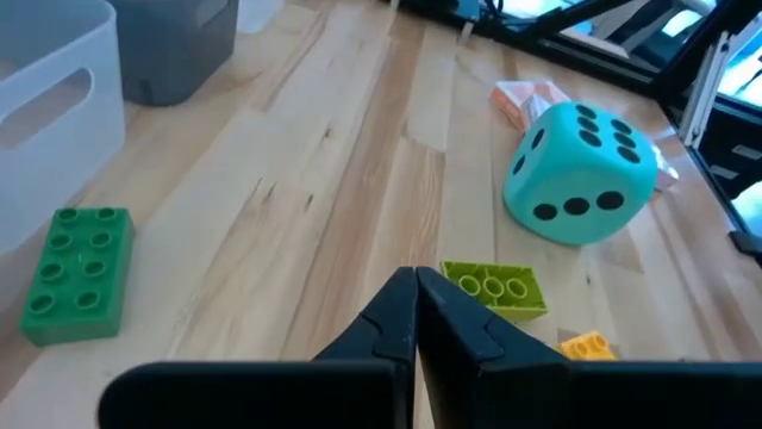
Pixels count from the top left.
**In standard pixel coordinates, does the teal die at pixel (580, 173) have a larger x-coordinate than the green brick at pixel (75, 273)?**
Yes

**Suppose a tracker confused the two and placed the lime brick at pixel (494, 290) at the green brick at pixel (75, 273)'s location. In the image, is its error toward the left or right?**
Left

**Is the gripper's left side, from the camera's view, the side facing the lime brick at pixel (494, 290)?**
No

